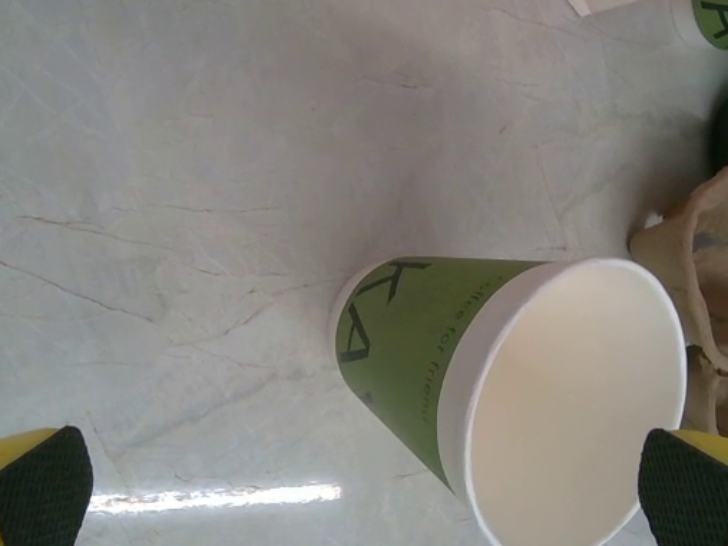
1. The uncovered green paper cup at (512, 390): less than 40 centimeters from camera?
yep
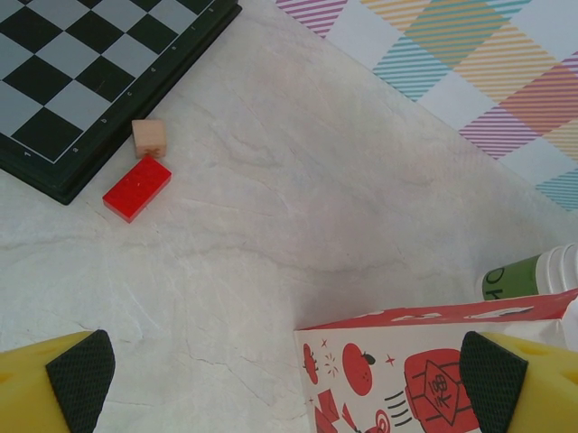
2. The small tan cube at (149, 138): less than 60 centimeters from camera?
yep
